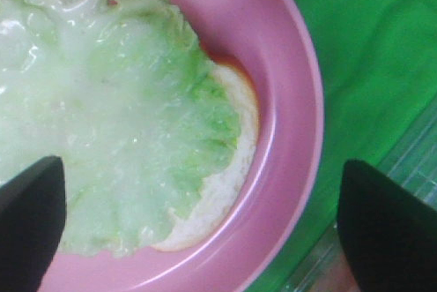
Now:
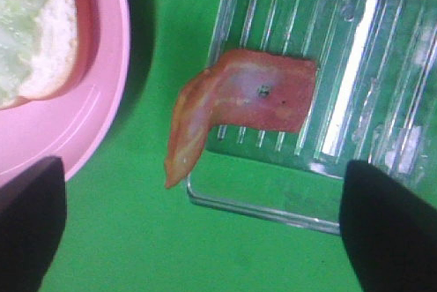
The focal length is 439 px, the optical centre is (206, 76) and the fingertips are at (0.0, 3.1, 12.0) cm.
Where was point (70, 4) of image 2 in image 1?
[244, 175]
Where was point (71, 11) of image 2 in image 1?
[241, 181]
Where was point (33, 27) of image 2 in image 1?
[199, 187]
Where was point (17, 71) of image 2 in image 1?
[165, 227]
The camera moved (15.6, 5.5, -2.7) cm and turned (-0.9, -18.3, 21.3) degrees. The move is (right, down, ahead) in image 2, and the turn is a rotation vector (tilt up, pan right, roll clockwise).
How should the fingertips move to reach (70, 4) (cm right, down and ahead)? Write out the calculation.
Match in image 1: (244, 175)
Lens distortion: small
With the camera's turn undone = (244, 175) rotated by (0.9, 18.3, -21.3) degrees = (428, 127)
Shift in x = 428 - 70 = 358 px
Pixels from centre = 428 - 206 = 222 px
Depth = (focal length × move right - pixels from centre × move ahead) / shift = (439 × 15.6 - 222 × (-2.7)) / 358 = (6848.4 - (-599.4)) / 358 = 7447.8 / 358 = 20.8 cm
Right of the camera = (x - centre x) × depth / focal length = (70 - 206) × 20.8 / 439 = -6.4 cm
Down from the camera = (y - centre y) × depth / focal length = (4 - 76) × 20.8 / 439 = -3.4 cm
From the fingertips = (right, down, depth) - fingertips = (-6.4, -3.4, 20.8) - (0.0, 3.1, 12.0) = (-6.4, -6.5, 8.8) cm
Would closing now pinch that exact spot? no
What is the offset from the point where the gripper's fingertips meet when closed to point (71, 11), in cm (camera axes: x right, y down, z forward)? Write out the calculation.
Match in image 1: (241, 181)
Lens distortion: small
With the camera's turn undone = (241, 181) rotated by (0.9, 18.3, -21.3) degrees = (427, 134)
Shift in x = 427 - 71 = 356 px
Pixels from centre = 427 - 206 = 221 px
Depth = (focal length × move right - pixels from centre × move ahead) / shift = (439 × 15.6 - 221 × (-2.7)) / 356 = (6848.4 - (-596.7)) / 356 = 7445.1 / 356 = 20.9 cm
Right of the camera = (x - centre x) × depth / focal length = (71 - 206) × 20.9 / 439 = -6.4 cm
Down from the camera = (y - centre y) × depth / focal length = (11 - 76) × 20.9 / 439 = -3.1 cm
From the fingertips = (right, down, depth) - fingertips = (-6.4, -3.1, 20.9) - (0.0, 3.1, 12.0) = (-6.4, -6.2, 8.9) cm
Would closing now pinch that exact spot? no
